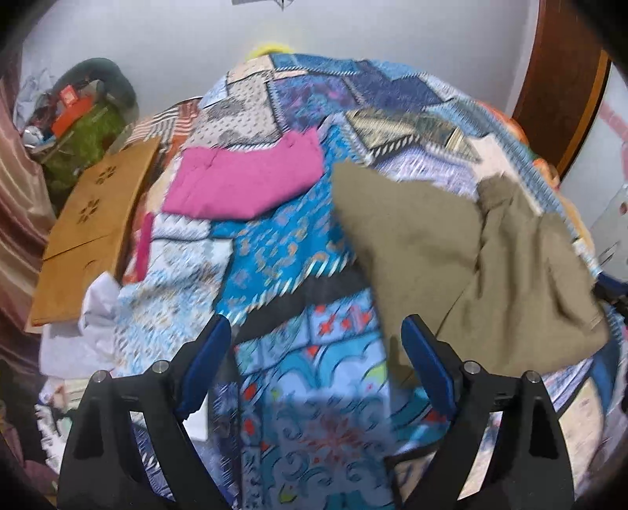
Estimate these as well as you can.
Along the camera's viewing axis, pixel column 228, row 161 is 37 centimetres out.
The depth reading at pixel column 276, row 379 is 15 centimetres.
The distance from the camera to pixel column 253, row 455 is 13 centimetres.
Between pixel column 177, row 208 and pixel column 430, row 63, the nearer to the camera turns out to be pixel column 177, row 208.
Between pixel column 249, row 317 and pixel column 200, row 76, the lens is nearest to pixel column 249, row 317.
